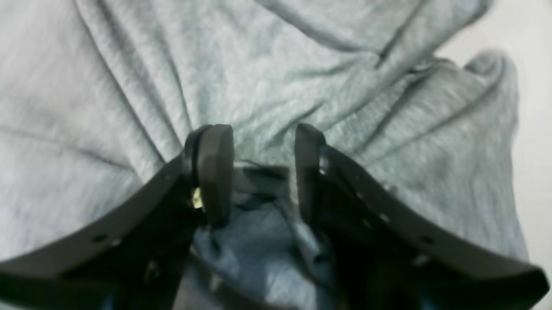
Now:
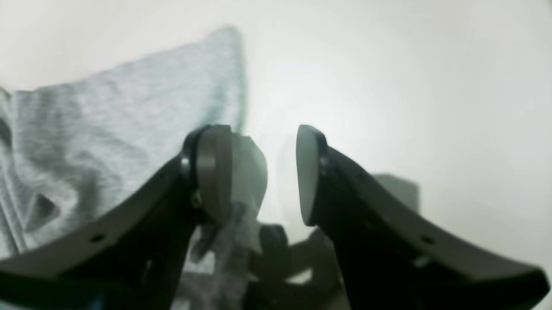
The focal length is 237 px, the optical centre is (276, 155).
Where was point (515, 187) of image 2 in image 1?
out of view
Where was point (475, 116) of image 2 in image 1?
out of view
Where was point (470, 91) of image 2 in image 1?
out of view
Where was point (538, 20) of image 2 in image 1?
out of view
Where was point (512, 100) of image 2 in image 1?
out of view
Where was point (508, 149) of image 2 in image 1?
out of view
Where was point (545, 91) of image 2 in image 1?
out of view
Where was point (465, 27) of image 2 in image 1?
out of view
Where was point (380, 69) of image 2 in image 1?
out of view
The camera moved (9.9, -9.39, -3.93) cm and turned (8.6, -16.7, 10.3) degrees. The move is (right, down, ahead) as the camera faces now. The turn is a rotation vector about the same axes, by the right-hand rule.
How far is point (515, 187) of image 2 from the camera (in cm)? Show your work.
In image 1: out of view, so can't triangulate
Depth: about 9.9 cm
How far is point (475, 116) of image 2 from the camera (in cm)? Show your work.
In image 1: out of view, so can't triangulate
Depth: about 10.3 cm
